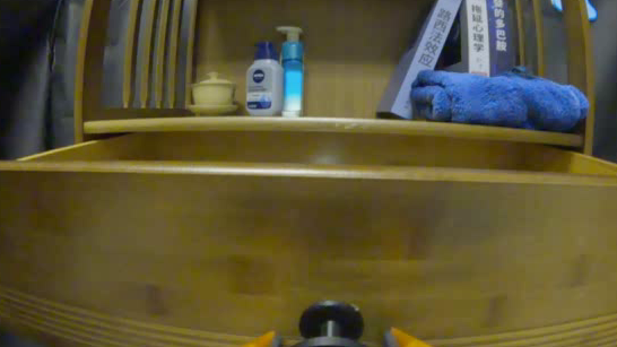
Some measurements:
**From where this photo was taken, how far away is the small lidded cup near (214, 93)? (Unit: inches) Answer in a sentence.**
The camera is 22.7 in from the small lidded cup near (214, 93).

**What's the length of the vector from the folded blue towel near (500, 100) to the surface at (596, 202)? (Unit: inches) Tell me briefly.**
Just about 9.2 in.

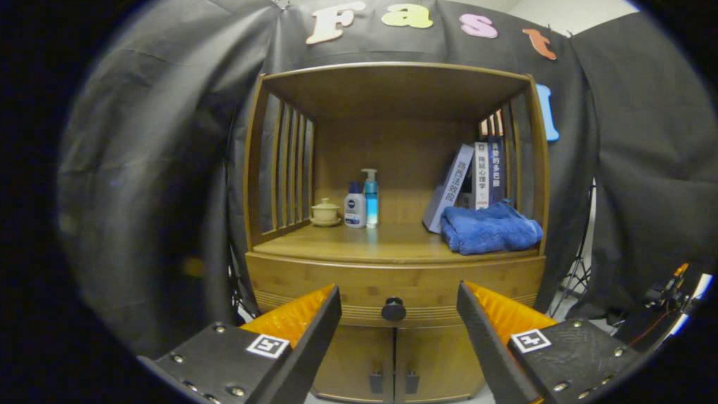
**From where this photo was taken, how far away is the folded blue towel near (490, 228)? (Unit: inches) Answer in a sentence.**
The camera is 12.1 in from the folded blue towel near (490, 228).

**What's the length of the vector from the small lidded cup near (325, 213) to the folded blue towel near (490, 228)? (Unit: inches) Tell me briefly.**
Just about 16.2 in.

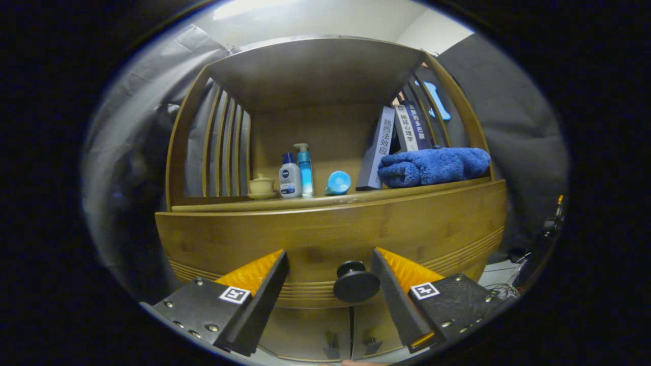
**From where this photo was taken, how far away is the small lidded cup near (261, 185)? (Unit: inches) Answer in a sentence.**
The camera is 17.3 in from the small lidded cup near (261, 185).

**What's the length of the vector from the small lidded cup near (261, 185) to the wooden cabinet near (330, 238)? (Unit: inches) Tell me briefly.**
Just about 13.7 in.

